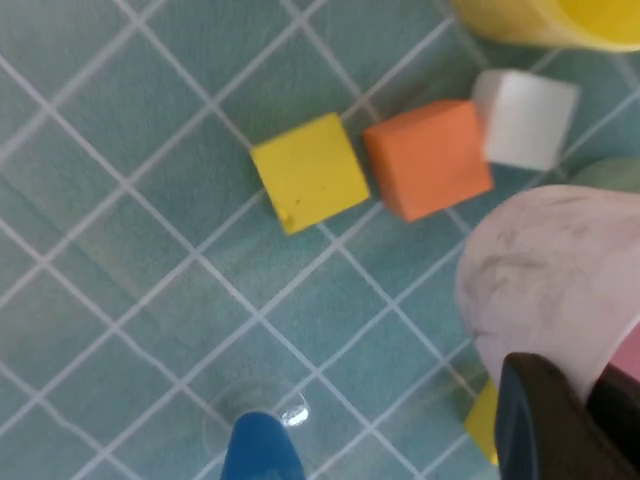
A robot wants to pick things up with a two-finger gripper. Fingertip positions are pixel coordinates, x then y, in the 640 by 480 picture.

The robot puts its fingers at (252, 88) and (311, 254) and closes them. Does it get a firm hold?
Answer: Yes

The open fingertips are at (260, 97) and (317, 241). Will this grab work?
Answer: Yes

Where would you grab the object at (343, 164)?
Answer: [[282, 267], [347, 64]]

